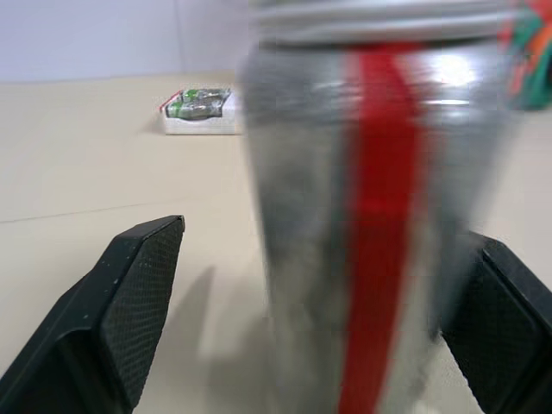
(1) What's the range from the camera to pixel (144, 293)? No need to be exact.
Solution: 7 centimetres.
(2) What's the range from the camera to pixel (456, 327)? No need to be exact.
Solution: 8 centimetres.
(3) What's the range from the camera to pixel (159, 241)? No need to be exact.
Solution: 8 centimetres.
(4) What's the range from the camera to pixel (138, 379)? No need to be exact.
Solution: 7 centimetres.
